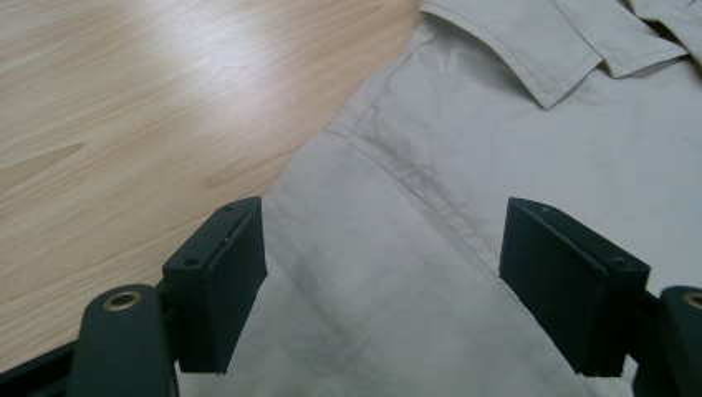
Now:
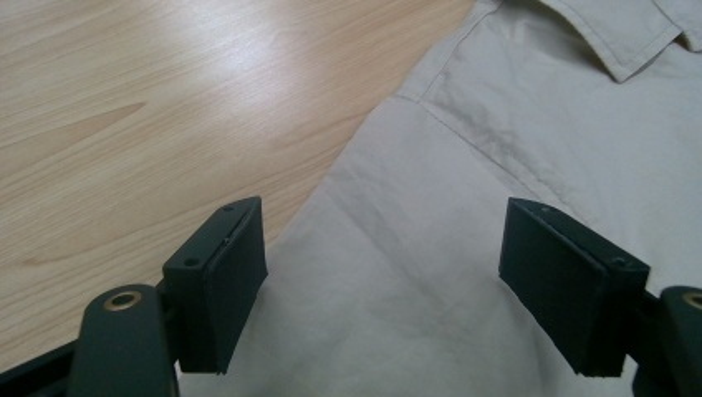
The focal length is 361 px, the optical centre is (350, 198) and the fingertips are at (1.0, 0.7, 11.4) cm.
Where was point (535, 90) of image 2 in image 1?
[459, 121]
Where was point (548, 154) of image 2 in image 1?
[466, 187]
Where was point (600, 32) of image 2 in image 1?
[525, 61]
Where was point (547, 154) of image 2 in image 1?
[464, 187]
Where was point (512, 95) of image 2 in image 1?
[435, 128]
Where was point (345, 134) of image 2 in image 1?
[276, 171]
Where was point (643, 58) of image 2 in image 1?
[565, 86]
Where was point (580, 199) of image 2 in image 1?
[492, 232]
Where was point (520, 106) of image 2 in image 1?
[442, 139]
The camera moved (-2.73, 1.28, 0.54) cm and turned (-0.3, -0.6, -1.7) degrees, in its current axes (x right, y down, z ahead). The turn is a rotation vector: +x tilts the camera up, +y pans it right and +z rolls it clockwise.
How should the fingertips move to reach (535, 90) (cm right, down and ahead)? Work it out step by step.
Match in image 1: (459, 121)
Lens distortion: small
Corrected for the turn = (459, 121) rotated by (0.3, 0.6, 1.7) degrees = (466, 122)
Disparity in x = 466 - 535 = -69 px
Pixels from centre = 466 - 350 = 116 px
Depth = (focal length * move right - pixels from centre * move ahead) / disparity = (361 * (-2.73) - 116 * 0.54) / (-69) = (-985.53 - 62.64) / (-69) = -1048.17 / (-69) = 15.2 cm
Right of the camera = (x - centre x) * depth / focal length = (535 - 350) * 15.2 / 361 = 7.8 cm
Down from the camera = (y - centre y) * depth / focal length = (90 - 198) * 15.2 / 361 = -4.5 cm
Offset = (right, down, depth) - fingertips = (7.8, -4.5, 15.2) - (1.0, 0.7, 11.4) = (6.8, -5.2, 3.8) cm
Between the fingers? no
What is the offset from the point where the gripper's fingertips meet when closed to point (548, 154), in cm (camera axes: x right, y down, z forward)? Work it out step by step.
Match in image 1: (466, 187)
Lens distortion: small
Corrected for the turn = (466, 187) rotated by (0.3, 0.6, 1.7) degrees = (471, 189)
Disparity in x = 471 - 548 = -77 px
Pixels from centre = 471 - 350 = 121 px
Depth = (focal length * move right - pixels from centre * move ahead) / disparity = (361 * (-2.73) - 121 * 0.54) / (-77) = (-985.53 - 65.34) / (-77) = -1050.87 / (-77) = 13.6 cm
Right of the camera = (x - centre x) * depth / focal length = (548 - 350) * 13.6 / 361 = 7.5 cm
Down from the camera = (y - centre y) * depth / focal length = (154 - 198) * 13.6 / 361 = -1.7 cm
Offset = (right, down, depth) - fingertips = (7.5, -1.7, 13.6) - (1.0, 0.7, 11.4) = (6.5, -2.4, 2.2) cm
Between the fingers? no
